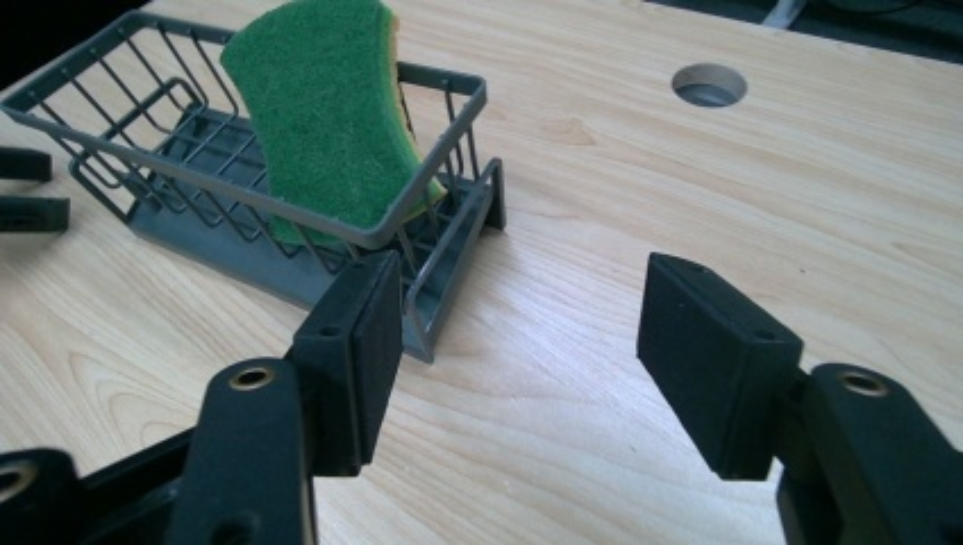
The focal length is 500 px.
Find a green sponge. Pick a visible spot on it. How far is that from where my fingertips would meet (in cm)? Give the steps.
Where the fingertips would meet: pixel (519, 301), depth ~ 11.2 cm
Green sponge: pixel (310, 60), depth ~ 20.3 cm
Ahead = object depth - fingertip depth = 20.3 - 11.2 = 9.1 cm
Right of the fingertips ~ -7.9 cm
Down from the fingertips ~ -9.4 cm
Distance = sqrt(ahead**2 + right**2 + down**2) = sqrt(9.1**2 + (-7.9)**2 + (-9.4)**2) = 15.3 cm
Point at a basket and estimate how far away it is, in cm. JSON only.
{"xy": [135, 153], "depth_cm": 22.4}
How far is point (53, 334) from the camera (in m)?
0.290
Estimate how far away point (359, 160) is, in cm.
20.4
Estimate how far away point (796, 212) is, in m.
0.277
